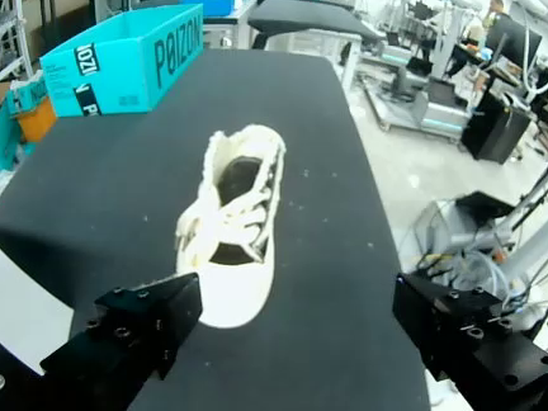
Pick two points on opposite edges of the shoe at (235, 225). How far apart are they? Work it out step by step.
Real span ≈ 9.0 cm
Endpoints: (178, 221), (272, 229)
Span in pixels = √((272 - 178)² + (229 - 221)²) = 94 px
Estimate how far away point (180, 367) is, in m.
0.190
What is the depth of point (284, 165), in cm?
40.5
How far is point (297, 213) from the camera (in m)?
0.344
